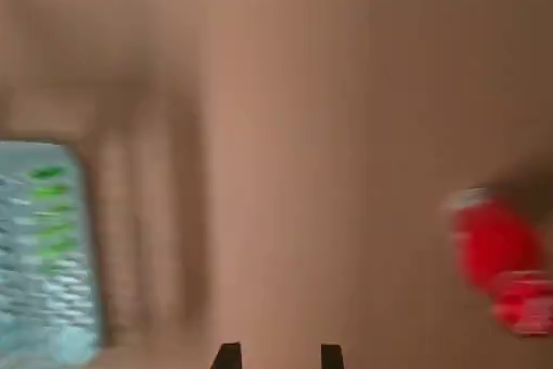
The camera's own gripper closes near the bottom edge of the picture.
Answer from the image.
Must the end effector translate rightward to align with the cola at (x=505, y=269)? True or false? true
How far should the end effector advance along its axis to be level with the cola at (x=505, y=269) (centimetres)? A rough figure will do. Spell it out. eight centimetres
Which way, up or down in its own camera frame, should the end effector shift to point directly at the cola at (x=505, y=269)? up
